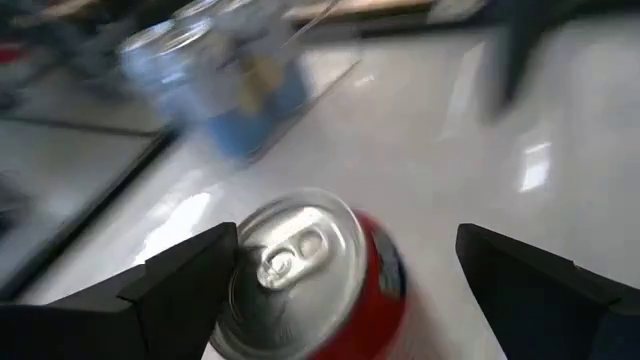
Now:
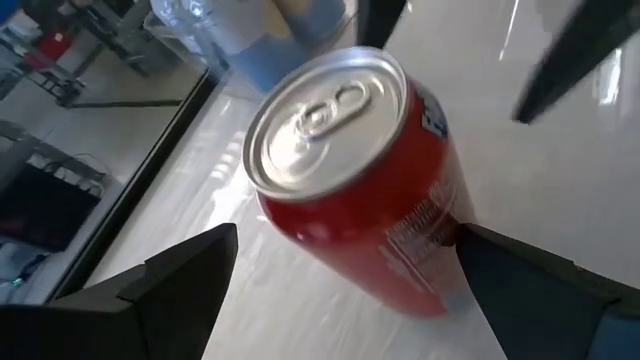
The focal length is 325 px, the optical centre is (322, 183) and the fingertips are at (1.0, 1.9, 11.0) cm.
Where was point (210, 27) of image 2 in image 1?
[185, 91]
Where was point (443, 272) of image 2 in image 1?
out of view
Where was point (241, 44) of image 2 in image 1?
[213, 111]
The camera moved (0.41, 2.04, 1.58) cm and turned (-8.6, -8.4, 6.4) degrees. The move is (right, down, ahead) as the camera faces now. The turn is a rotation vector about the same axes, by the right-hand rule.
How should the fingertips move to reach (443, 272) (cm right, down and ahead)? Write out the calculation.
Same point in image 1: out of view, so can't triangulate
Estimated depth ≈ 11.8 cm
Right of the camera = (x - centre x) × depth / focal length = (443 - 322) × 11.8 / 325 = 4.4 cm
Down from the camera = (y - centre y) × depth / focal length = (272 - 183) × 11.8 / 325 = 3.2 cm
Offset = (right, down, depth) - fingertips = (4.4, 3.2, 11.8) - (1.0, 1.9, 11.0) = (3.4, 1.3, 0.8) cm
Is that point where the fingertips would close? maybe
